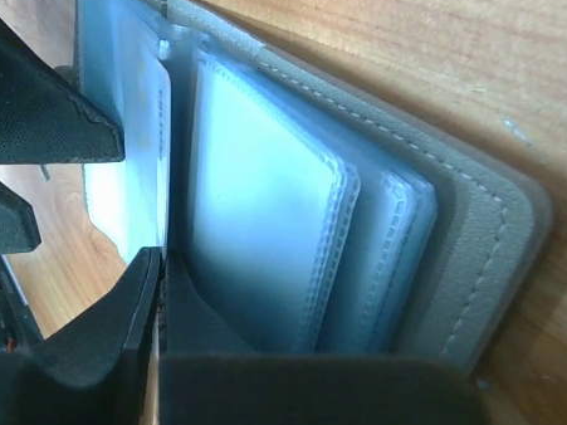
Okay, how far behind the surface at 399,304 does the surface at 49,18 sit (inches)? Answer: About 4.7in.
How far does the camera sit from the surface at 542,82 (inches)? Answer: About 2.9in.
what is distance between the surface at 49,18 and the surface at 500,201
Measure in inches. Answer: About 8.0in.
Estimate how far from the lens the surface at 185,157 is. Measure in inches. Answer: About 5.1in.
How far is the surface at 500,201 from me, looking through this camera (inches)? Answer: About 3.2in.
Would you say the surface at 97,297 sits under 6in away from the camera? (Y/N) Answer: N.
